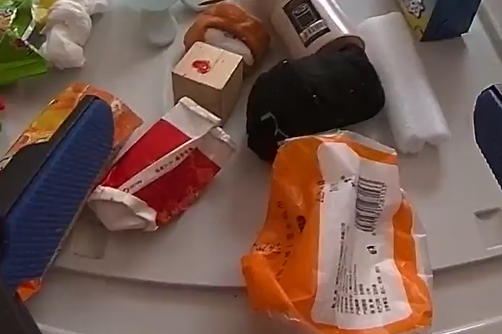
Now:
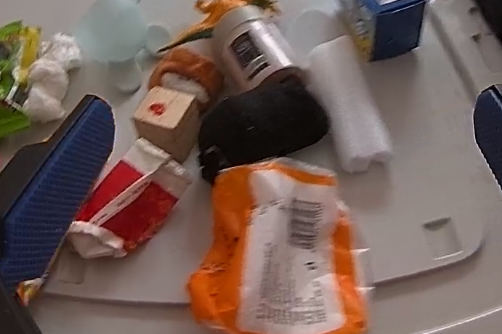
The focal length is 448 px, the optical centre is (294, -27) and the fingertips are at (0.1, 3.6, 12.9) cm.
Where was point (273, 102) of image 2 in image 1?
[335, 70]
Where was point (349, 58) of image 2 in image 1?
[403, 35]
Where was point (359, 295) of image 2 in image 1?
[422, 283]
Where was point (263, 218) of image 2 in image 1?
[335, 195]
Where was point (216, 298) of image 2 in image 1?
[282, 283]
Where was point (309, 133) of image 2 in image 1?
[367, 108]
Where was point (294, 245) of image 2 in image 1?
[357, 227]
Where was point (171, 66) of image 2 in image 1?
[217, 21]
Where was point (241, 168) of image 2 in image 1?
[307, 138]
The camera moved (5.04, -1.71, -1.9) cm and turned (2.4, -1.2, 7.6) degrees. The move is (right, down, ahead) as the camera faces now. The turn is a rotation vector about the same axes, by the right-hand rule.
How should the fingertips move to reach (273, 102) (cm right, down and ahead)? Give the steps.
Same point in image 1: (335, 70)
Lens distortion: small
With the camera's turn undone = (335, 70) rotated by (-2.4, 1.2, -7.6) degrees = (359, 83)
Shift in x = 359 - 273 = 86 px
Pixels from centre = 359 - 294 = 65 px
Depth = (focal length * move right - pixels from centre * move ahead) / shift = (448 * 5.04 - 65 * (-1.9)) / 86 = (2257.92 - (-123.5)) / 86 = 2381.42 / 86 = 27.7 cm
Right of the camera: about -1.3 cm
Down from the camera: about 8.2 cm
Offset = (right, down, depth) - fingertips = (-1.3, 8.2, 27.7) - (0.1, 3.6, 12.9) = (-1.4, 4.6, 14.8) cm
Between the fingers? no
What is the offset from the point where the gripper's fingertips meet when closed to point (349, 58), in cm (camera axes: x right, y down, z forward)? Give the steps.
Same point in image 1: (403, 35)
Lens distortion: small
With the camera's turn undone = (403, 35) rotated by (-2.4, 1.2, -7.6) degrees = (422, 39)
Shift in x = 422 - 349 = 73 px
Pixels from centre = 422 - 294 = 128 px
Depth = (focal length * move right - pixels from centre * move ahead) / shift = (448 * 5.04 - 128 * (-1.9)) / 73 = (2257.92 - (-243.2)) / 73 = 2501.12 / 73 = 34.3 cm
Right of the camera: about 4.3 cm
Down from the camera: about 6.6 cm
Offset = (right, down, depth) - fingertips = (4.3, 6.6, 34.3) - (0.1, 3.6, 12.9) = (4.2, 3.0, 21.4) cm
Between the fingers? no
